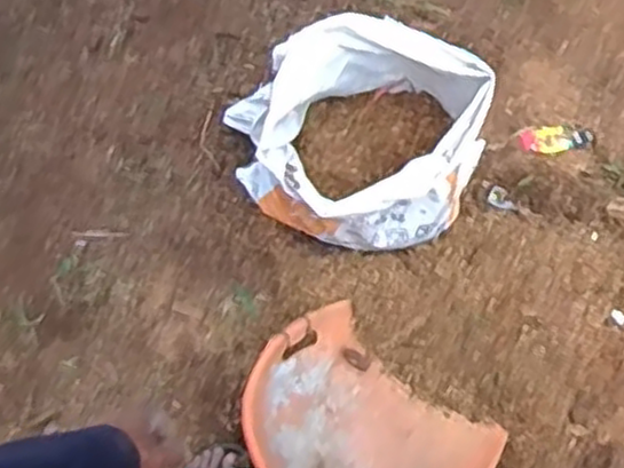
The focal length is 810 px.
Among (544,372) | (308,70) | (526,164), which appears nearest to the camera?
(308,70)

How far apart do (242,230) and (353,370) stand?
33.0 centimetres

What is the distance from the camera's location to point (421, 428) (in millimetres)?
1347

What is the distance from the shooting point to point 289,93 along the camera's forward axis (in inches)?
48.16

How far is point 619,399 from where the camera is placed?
1354 millimetres

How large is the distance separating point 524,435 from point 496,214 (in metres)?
0.40

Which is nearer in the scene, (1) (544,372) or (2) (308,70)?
(2) (308,70)

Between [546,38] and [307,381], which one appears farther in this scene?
[546,38]

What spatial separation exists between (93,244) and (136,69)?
384 mm

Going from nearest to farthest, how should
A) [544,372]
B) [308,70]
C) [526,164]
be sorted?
1. [308,70]
2. [544,372]
3. [526,164]

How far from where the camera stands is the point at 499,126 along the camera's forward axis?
1.55 meters

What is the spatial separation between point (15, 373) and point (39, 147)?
0.45 m

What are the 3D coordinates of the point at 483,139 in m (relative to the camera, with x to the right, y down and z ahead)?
(0.323, -0.178, 1.529)

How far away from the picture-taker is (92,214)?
1.53 metres

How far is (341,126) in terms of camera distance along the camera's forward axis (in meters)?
1.40

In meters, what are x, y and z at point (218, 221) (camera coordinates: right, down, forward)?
(-0.173, -0.023, 1.503)

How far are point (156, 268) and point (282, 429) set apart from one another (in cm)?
37.3

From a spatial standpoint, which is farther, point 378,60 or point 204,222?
point 204,222

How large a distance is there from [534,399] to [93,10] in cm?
116.9

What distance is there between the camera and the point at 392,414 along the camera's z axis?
136.5 cm

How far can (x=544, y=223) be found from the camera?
1.45 meters

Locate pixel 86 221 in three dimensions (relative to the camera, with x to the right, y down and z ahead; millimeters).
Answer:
(-423, -23, 1528)

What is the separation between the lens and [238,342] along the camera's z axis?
1424mm
